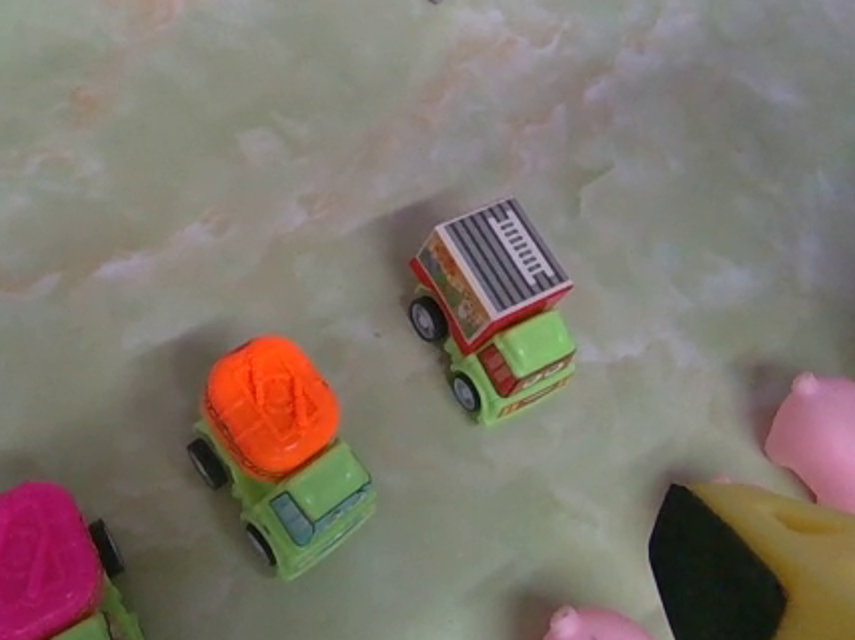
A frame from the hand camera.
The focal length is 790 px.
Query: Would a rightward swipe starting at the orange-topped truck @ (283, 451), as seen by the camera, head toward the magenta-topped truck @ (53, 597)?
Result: no
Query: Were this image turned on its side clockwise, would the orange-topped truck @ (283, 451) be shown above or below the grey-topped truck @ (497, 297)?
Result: above
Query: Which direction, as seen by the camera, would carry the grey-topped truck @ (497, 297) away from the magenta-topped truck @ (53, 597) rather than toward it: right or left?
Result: right
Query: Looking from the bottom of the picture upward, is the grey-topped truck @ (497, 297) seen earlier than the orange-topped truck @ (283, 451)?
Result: no
